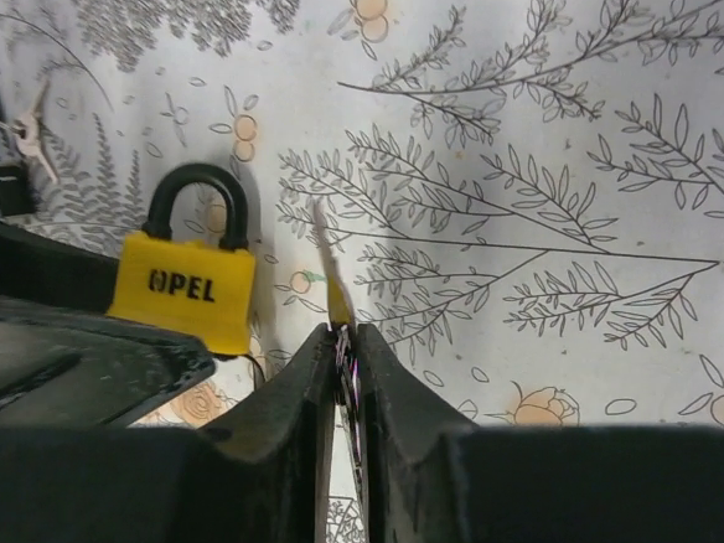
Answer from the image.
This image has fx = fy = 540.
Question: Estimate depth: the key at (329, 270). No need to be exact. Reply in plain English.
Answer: From the lens, the key at (329, 270) is about 19 cm away.

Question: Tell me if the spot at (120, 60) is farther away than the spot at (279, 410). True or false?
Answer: True.

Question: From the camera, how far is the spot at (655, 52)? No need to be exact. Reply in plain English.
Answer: The image puts the spot at (655, 52) at a depth of 13 cm.

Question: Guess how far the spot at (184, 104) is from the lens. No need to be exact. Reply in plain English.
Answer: The spot at (184, 104) has a depth from the camera of 20 cm.

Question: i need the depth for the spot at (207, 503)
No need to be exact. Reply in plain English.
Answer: From the viewpoint of this photo, the spot at (207, 503) is 4 cm away.

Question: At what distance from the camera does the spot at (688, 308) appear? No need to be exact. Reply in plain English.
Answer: The depth of the spot at (688, 308) is 14 cm.

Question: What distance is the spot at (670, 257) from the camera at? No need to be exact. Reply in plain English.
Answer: From the viewpoint of this photo, the spot at (670, 257) is 14 cm away.

